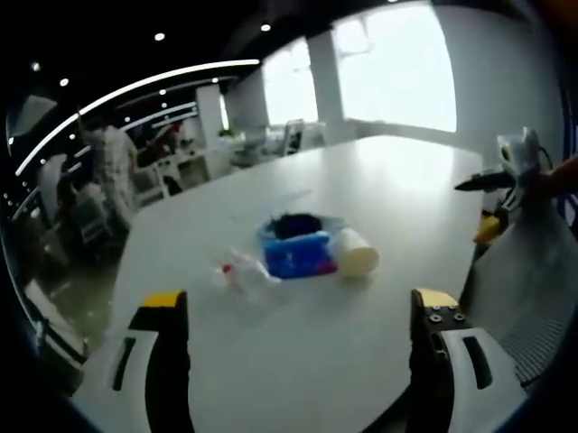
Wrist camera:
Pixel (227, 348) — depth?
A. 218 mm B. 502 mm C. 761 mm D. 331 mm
A.

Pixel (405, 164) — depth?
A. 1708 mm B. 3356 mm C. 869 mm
C.

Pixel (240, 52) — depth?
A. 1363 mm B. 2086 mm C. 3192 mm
C.

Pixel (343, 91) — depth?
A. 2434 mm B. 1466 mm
A.

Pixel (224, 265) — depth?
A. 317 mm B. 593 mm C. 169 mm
A.

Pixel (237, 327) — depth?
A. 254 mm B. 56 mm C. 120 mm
A.

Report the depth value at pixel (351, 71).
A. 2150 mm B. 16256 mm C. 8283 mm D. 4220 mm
A.

